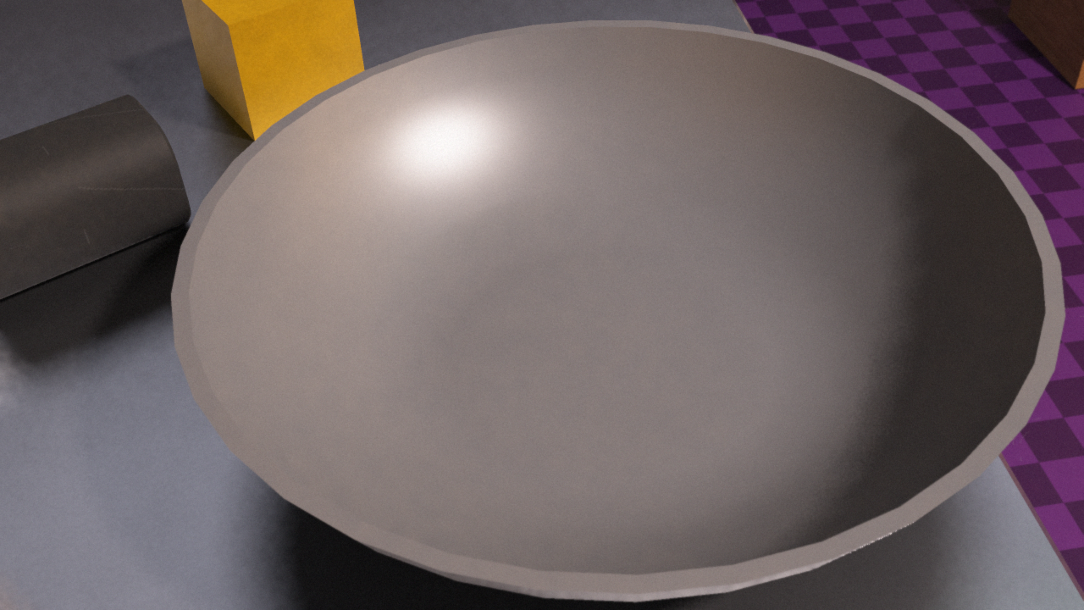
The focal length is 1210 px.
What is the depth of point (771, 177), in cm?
26.0
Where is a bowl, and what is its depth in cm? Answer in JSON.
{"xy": [617, 308], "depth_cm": 24.5}
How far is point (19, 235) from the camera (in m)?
0.249
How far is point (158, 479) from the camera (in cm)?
22.1
